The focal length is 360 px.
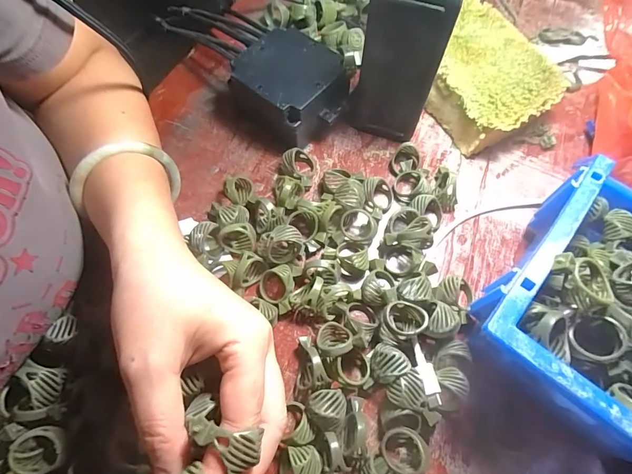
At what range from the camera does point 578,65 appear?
1.215 feet

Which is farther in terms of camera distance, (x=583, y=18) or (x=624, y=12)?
(x=583, y=18)

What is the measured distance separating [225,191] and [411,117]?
0.17 meters

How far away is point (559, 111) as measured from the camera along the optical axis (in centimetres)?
34.5

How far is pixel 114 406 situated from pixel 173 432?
0.08 m

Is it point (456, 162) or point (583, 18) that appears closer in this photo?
point (456, 162)

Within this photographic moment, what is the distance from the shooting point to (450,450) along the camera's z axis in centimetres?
22.9

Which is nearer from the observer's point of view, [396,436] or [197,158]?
[396,436]

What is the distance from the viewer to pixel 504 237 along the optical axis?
28.9 centimetres

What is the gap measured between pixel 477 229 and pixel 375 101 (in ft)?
0.44

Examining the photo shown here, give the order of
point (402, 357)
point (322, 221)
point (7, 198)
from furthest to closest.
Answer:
point (322, 221)
point (402, 357)
point (7, 198)

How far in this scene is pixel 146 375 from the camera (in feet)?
0.53

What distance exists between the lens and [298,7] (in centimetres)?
35.9

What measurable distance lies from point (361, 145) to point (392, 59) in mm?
80

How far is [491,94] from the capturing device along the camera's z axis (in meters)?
0.29

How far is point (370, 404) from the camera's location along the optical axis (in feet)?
0.79

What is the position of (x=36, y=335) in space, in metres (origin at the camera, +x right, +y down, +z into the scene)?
(-0.163, 0.058, 0.212)

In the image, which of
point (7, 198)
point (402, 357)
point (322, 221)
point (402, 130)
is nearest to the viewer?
point (7, 198)

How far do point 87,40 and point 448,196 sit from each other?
0.29 meters

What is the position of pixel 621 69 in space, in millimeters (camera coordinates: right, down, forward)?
(274, -150, 326)

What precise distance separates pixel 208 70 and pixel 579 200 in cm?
33.5

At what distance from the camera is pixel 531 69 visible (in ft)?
1.00

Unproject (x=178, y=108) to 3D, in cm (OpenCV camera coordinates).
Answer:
(-12.9, -12.1, 34.1)
